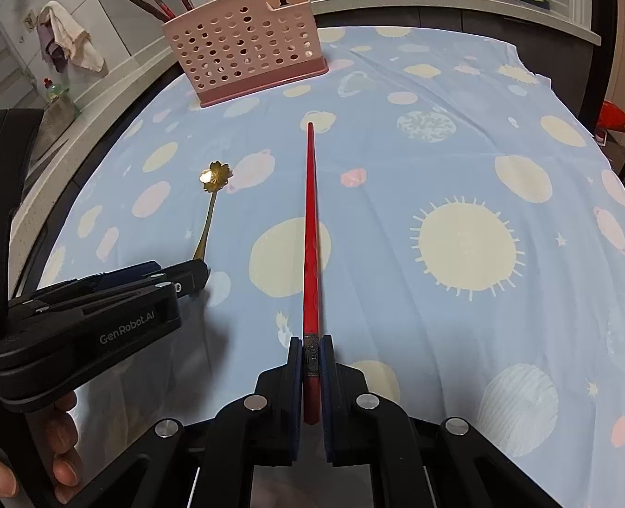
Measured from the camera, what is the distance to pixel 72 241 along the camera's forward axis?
0.27 metres

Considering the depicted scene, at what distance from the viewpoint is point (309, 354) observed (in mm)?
119

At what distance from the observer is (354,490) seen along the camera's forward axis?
95 mm

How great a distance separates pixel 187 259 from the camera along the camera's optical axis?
19.3cm

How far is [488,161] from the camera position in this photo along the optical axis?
0.588 ft

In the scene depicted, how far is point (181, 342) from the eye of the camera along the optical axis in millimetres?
158

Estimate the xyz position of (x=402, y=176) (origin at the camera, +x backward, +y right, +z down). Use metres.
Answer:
(-0.188, 0.062, -0.055)

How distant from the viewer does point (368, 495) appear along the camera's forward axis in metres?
0.09

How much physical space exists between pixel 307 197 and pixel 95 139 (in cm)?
50.4

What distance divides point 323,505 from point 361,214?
164mm

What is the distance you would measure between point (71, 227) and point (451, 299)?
438 millimetres

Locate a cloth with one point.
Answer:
[71, 41]

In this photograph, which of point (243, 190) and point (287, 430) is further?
point (243, 190)

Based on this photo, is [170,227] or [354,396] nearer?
[354,396]

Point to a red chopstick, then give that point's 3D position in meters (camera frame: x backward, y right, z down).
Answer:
[310, 223], at (-0.176, -0.001, -0.019)

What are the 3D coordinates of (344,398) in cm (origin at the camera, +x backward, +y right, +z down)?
(-7.6, 0.9, 4.2)

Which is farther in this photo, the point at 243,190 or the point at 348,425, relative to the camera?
the point at 243,190

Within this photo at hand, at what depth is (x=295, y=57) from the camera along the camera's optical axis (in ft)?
1.00

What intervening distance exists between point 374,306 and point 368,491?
9.3 cm
